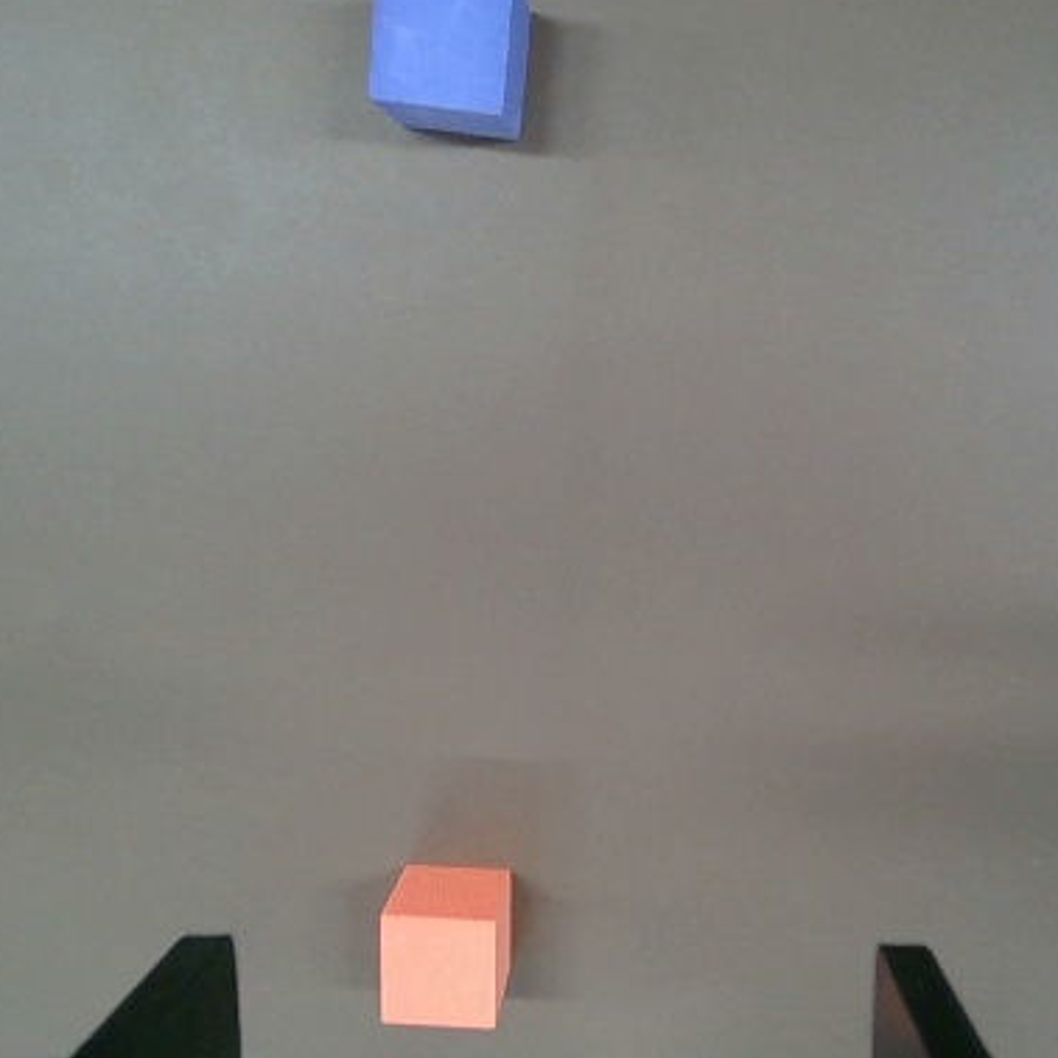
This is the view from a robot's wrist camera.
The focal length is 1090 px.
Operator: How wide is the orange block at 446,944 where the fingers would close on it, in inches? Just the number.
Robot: 2.7
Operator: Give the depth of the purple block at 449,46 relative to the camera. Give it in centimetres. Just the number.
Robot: 47.0
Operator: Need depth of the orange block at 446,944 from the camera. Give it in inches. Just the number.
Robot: 22.2
